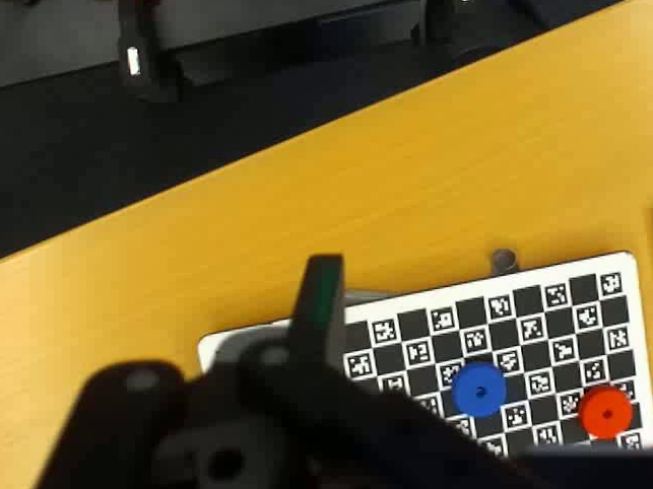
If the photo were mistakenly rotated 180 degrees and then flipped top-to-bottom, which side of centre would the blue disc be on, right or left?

Left

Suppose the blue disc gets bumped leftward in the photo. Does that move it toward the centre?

Yes

